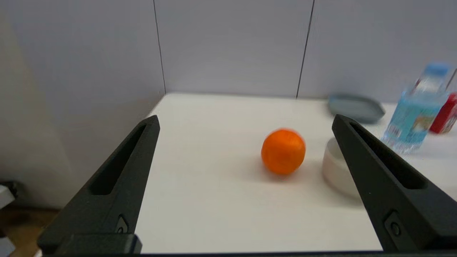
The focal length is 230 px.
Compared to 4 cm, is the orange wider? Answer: yep
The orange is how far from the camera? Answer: approximately 37.0 cm
